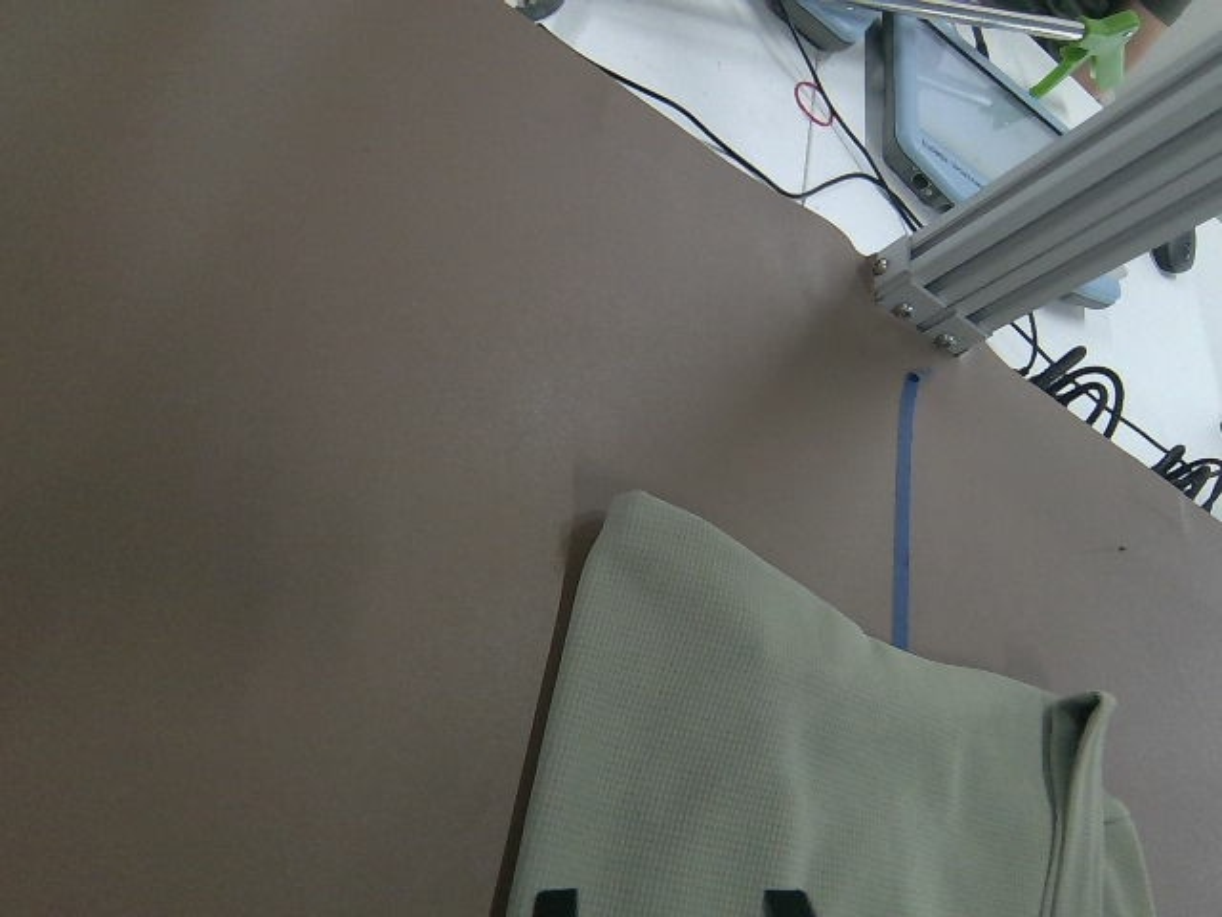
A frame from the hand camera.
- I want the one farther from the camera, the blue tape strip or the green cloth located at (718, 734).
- the blue tape strip
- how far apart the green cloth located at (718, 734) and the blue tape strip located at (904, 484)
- approx. 174 millimetres
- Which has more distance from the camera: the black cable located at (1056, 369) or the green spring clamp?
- the green spring clamp
